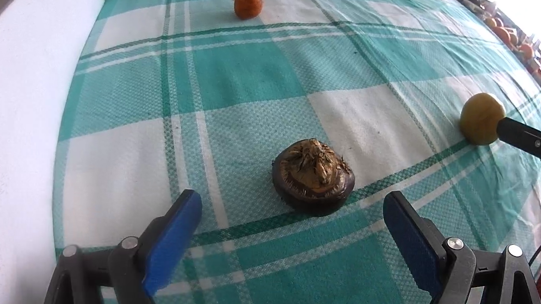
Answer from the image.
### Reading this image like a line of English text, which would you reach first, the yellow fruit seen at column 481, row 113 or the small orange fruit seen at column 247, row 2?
The small orange fruit

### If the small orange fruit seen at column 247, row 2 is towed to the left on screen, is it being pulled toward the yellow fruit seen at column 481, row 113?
No

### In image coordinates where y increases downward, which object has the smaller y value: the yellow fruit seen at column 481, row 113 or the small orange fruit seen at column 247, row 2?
The small orange fruit

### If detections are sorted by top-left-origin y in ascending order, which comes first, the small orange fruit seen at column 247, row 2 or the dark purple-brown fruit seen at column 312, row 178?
The small orange fruit

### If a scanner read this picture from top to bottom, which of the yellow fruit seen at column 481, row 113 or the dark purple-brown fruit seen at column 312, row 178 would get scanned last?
The dark purple-brown fruit

